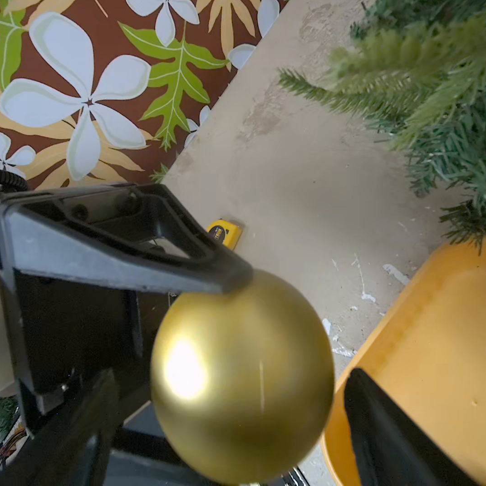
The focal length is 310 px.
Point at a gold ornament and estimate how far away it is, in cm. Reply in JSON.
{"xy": [241, 354], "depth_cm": 8.3}
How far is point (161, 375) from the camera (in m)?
0.090
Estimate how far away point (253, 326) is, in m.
0.086
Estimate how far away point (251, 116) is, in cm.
58.1
